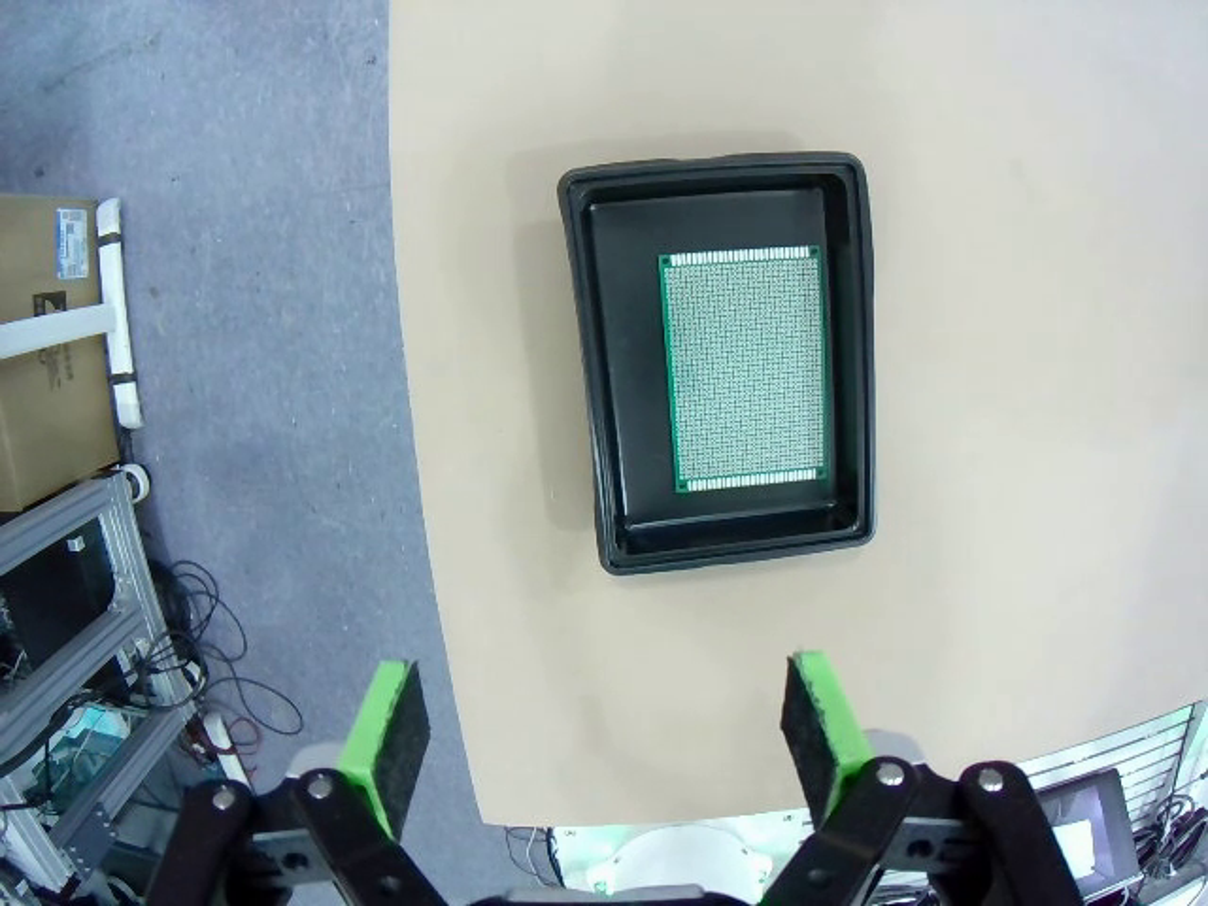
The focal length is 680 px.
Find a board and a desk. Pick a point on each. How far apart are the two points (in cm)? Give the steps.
Board: pixel (746, 370), depth ≈ 32.9 cm
Desk: pixel (1020, 227), depth ≈ 30.8 cm
Gap in the image plane ≈ 17.7 cm
Depth gap = 32.9 - 30.8 = 2.1 cm
Total distance = sqrt(gap in the image plane^2 + depth gap^2) = sqrt(17.7^2 + 2.1^2) = 17.8 cm
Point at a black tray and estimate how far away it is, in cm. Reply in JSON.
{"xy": [629, 378], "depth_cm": 33.0}
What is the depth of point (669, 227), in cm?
30.8
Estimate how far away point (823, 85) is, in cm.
28.9
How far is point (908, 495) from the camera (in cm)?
35.2
